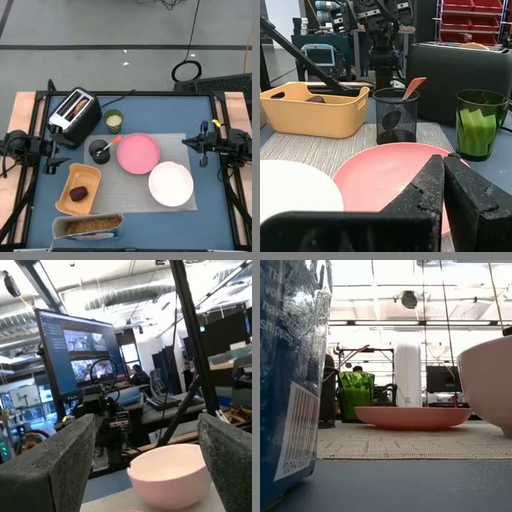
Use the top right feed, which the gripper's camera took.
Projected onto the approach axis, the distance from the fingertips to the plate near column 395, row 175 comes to 229 mm.
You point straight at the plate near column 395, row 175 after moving 46 mm left and 159 mm down.
